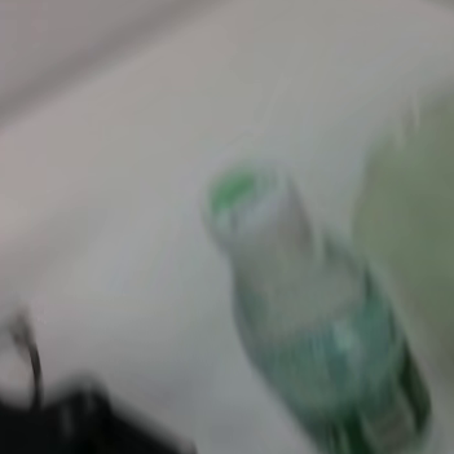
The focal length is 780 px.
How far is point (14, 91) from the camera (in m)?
0.691
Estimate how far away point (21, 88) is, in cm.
69.1
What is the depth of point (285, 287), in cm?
27.7
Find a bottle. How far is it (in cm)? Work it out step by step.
Location: (325, 349)
Endpoints: (247, 354), (373, 277)
Size in pixels = sqrt((373 - 247)^2 + (354 - 277)^2) = 148 px
Real size ≈ 5.7 cm
Distance from the camera = focal length * real size / size in pixels = 780 * 5.7 / 148 = 30.0 cm
